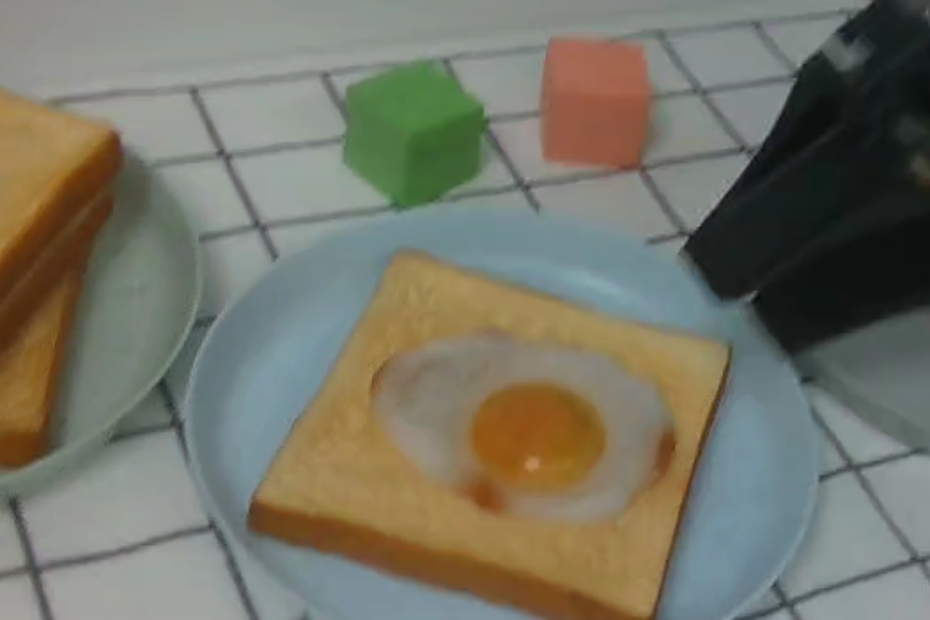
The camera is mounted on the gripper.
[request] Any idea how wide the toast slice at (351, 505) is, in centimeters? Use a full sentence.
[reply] A gripper closing on the toast slice at (351, 505) needs an opening of about 11.4 cm.
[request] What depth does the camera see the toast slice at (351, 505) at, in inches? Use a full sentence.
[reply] The toast slice at (351, 505) has a depth from the camera of 17.6 in.
